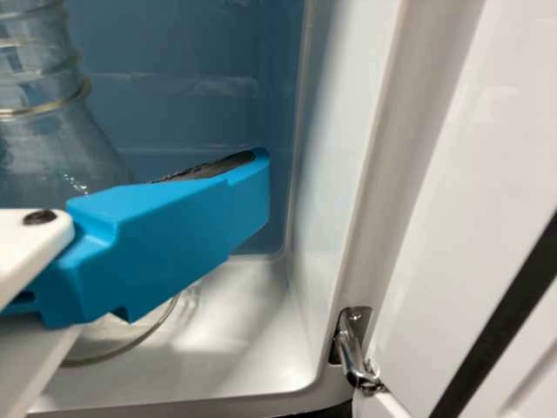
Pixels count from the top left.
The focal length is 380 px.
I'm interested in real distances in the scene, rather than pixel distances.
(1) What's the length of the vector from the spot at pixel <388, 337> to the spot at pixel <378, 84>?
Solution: Straight-line distance, the spot at pixel <388, 337> to the spot at pixel <378, 84>: 3.1 in.
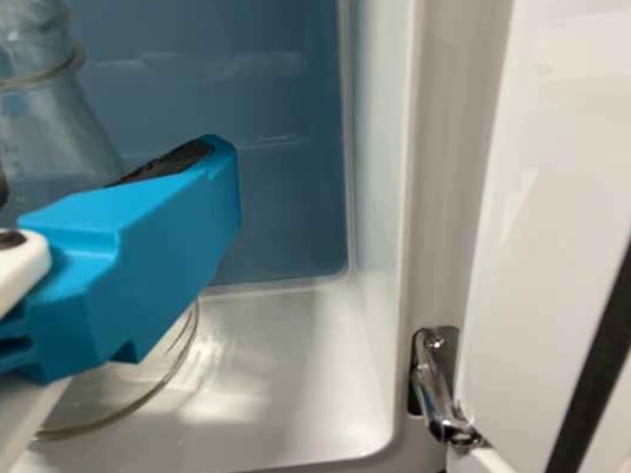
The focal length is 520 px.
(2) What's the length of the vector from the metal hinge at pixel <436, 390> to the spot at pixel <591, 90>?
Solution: Straight-line distance, the metal hinge at pixel <436, 390> to the spot at pixel <591, 90>: 3.5 in.
